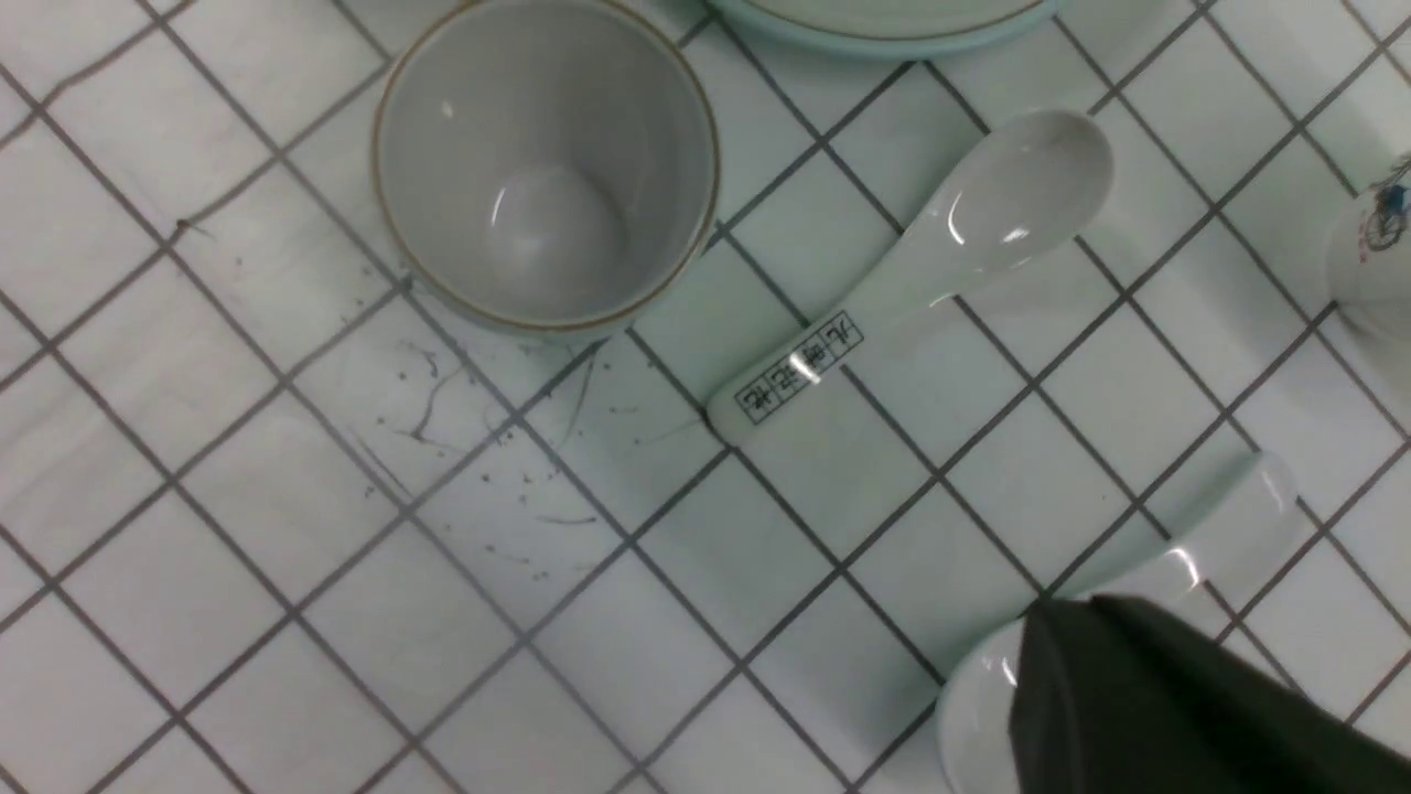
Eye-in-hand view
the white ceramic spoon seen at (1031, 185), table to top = 3 centimetres
